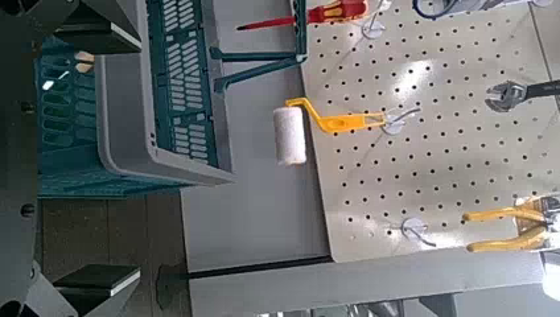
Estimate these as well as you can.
please estimate depth for the adjustable wrench located at (509, 95) -> Roughly 38.0 centimetres
The pegboard located at (436, 159) is less than 30 centimetres from camera, true? -> No
From where this photo was taken, how far away is the yellow-handled roller located at (291, 136)? -> Roughly 40.0 centimetres
Which is the closer of the two, pixel (437, 40) or pixel (134, 128)? -> Pixel (134, 128)
how far away is pixel (279, 242) from the camera in this shot -> Roughly 50.6 centimetres
I need to know which is nearer the camera, pixel (349, 70) or pixel (103, 210). -> Pixel (103, 210)
The adjustable wrench located at (509, 95) is how far from pixel (246, 153)? -> Roughly 40.8 centimetres
